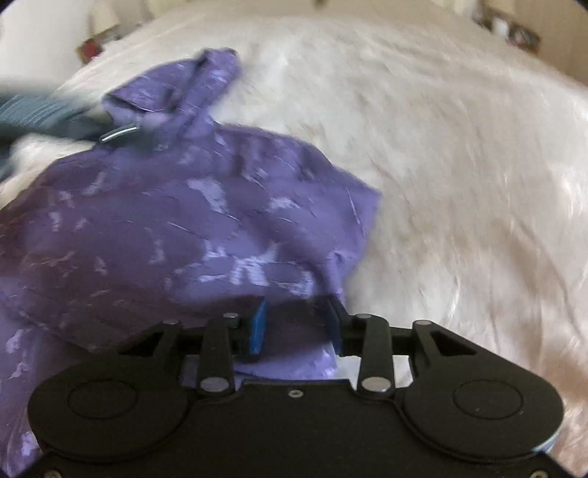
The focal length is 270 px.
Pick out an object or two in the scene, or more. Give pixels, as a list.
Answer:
- purple garment (176, 228)

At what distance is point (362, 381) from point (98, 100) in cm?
70.8

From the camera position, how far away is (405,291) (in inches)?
6.21

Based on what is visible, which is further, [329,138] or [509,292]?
[329,138]

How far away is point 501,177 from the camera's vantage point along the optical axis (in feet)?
0.550

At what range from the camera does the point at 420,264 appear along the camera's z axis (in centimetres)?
16.3

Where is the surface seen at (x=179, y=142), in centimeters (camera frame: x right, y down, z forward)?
(-12.4, -11.0, 25.1)

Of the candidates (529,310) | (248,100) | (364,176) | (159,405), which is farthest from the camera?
(248,100)

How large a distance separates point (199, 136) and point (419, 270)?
0.782 ft

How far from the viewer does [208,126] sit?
0.266m

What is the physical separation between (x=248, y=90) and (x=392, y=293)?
0.330 meters

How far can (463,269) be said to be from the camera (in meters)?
0.152

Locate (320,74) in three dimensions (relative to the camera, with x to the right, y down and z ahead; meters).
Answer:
(0.032, -0.257, 0.348)

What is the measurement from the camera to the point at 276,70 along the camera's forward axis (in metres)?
0.374

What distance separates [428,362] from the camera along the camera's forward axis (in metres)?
0.064

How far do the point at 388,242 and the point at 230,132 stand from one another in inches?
7.09

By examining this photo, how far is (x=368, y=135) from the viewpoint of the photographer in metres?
0.244

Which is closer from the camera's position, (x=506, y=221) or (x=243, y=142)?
(x=506, y=221)
